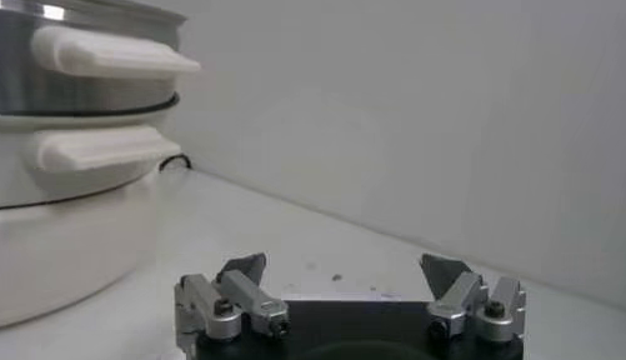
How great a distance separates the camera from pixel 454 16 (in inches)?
18.45

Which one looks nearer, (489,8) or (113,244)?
(113,244)

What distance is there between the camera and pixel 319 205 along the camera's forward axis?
584 millimetres

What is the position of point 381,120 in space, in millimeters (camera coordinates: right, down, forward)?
(90, -77, 527)

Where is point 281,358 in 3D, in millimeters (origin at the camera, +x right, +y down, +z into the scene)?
(-10, 57, 134)

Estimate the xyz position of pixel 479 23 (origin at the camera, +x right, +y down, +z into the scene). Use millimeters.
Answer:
(192, -181, 459)

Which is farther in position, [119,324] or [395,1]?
[395,1]

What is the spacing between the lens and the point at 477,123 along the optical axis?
1.581 feet

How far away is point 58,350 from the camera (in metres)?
0.275

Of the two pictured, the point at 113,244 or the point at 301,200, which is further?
the point at 301,200

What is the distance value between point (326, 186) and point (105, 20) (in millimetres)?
374

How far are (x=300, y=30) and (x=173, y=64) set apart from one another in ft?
1.076

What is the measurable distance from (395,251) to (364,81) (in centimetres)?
21.9

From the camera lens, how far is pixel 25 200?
0.247 m

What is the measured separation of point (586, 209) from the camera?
18.01 inches

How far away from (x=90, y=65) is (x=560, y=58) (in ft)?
1.489

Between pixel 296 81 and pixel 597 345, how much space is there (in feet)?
1.486

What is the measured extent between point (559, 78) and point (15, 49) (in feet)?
1.596

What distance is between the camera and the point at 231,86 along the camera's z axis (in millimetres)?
599

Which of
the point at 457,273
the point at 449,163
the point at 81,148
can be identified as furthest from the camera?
the point at 449,163

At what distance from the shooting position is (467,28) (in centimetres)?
46.5

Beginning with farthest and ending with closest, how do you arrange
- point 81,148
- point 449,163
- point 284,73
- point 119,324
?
point 284,73 > point 449,163 > point 119,324 > point 81,148

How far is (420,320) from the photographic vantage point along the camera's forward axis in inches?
6.13
